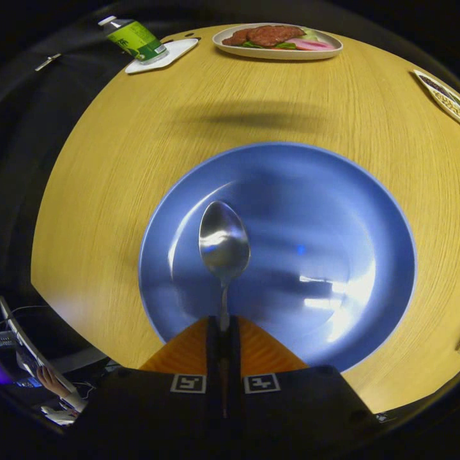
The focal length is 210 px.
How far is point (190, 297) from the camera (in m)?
0.166
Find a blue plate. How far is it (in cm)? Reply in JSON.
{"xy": [321, 289], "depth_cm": 14.0}
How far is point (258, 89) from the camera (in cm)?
17.6
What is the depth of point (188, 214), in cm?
16.5
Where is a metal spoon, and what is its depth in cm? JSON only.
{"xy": [224, 248], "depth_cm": 15.5}
